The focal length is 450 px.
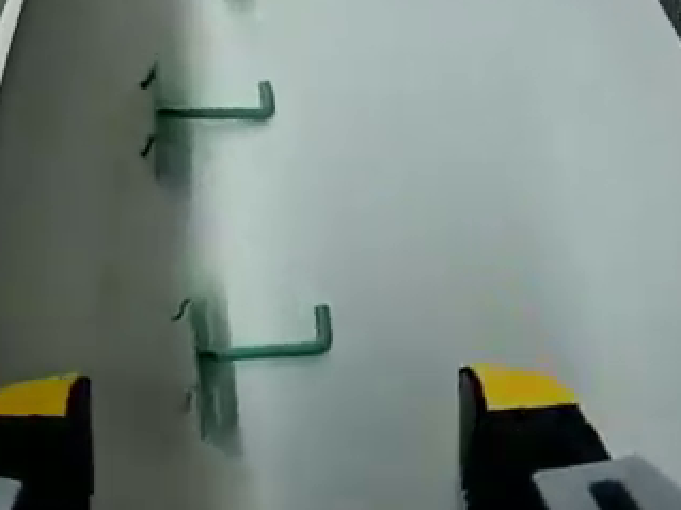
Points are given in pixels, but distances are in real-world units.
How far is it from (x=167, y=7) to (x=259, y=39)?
1.74 inches

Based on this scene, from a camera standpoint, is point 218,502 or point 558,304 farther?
point 558,304

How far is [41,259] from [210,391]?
0.07 m

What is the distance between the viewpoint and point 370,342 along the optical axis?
14.0 cm

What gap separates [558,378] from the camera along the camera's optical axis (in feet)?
0.47

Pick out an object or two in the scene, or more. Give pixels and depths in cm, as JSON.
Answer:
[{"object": "bench", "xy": [502, 137], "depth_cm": 15.9}]

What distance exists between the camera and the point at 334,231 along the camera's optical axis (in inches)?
5.72

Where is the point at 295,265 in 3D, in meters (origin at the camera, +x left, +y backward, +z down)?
(0.014, -0.142, 0.003)

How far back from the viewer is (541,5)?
0.18 m

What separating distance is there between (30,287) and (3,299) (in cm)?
1.3

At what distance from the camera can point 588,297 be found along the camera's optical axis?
0.494 feet

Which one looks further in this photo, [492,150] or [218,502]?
[492,150]

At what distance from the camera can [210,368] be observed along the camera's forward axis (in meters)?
0.13

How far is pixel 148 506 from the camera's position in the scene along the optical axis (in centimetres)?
12.2

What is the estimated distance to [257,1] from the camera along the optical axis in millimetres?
160

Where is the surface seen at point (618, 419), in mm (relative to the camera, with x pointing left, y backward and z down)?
(-108, -143, 68)

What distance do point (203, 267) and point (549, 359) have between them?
0.12 m

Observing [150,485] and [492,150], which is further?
[492,150]
